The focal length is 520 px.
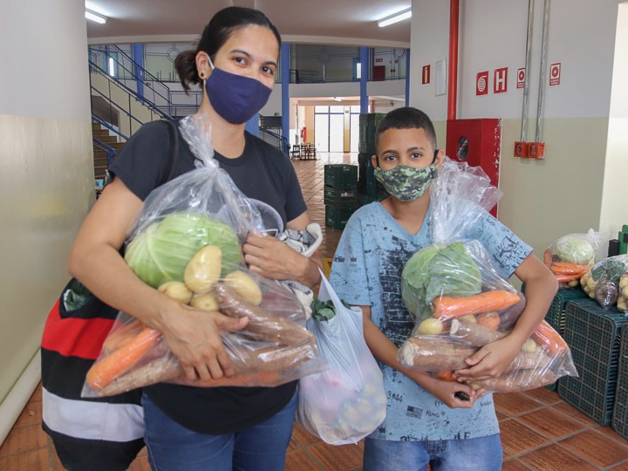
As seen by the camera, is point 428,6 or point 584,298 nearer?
point 584,298

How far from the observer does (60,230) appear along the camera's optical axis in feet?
12.7

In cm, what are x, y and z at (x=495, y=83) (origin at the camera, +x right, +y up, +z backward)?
(139, 116, -398)

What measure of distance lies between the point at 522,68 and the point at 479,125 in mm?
478

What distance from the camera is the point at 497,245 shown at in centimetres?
141

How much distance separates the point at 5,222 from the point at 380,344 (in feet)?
7.49

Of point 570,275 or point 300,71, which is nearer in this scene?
point 570,275

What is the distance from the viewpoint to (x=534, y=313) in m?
1.27

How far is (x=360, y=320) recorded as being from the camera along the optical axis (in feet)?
4.25

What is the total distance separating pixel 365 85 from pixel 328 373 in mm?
18408

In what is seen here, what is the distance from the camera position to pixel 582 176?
129 inches

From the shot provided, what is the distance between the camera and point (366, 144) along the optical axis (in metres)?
6.80

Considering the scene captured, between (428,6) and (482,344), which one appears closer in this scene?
(482,344)

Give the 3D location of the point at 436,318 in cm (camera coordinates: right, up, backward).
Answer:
(27, -18, -116)

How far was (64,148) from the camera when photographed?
404 cm

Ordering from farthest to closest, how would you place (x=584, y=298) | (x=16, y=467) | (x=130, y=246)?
(x=584, y=298)
(x=16, y=467)
(x=130, y=246)

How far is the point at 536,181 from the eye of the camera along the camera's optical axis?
364 centimetres

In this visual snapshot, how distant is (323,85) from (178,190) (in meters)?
21.5

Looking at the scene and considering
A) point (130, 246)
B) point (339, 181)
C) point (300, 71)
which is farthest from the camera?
point (300, 71)

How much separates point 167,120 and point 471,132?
3.35m

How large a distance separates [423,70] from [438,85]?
0.38 meters

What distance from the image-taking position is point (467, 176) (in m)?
1.57

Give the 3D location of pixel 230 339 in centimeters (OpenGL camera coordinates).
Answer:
(-15, -19, -93)
